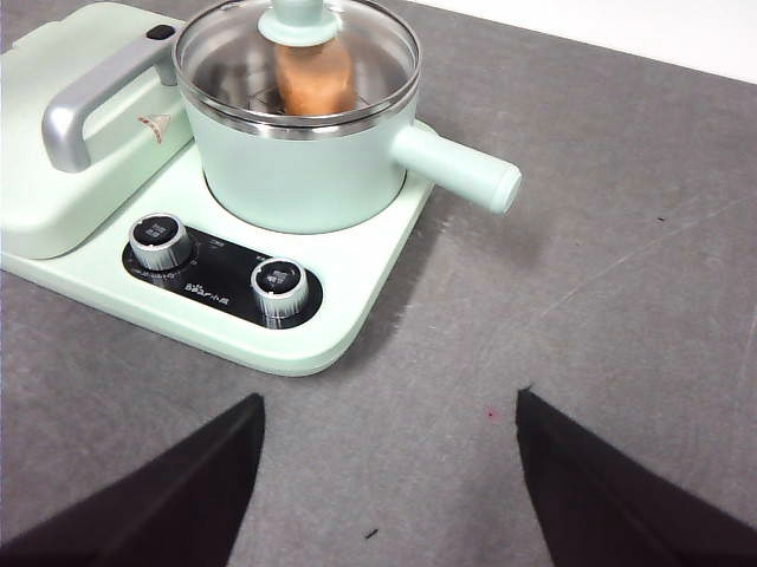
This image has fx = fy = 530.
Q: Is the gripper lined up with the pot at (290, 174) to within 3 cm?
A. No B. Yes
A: A. No
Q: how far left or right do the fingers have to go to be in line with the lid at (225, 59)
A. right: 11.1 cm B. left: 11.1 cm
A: B. left: 11.1 cm
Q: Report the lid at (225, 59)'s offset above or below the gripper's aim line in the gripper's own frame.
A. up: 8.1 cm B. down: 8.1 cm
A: A. up: 8.1 cm
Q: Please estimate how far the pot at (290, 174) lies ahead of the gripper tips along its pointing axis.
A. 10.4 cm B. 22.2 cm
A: B. 22.2 cm
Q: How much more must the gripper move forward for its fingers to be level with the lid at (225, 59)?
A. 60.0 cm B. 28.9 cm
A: B. 28.9 cm
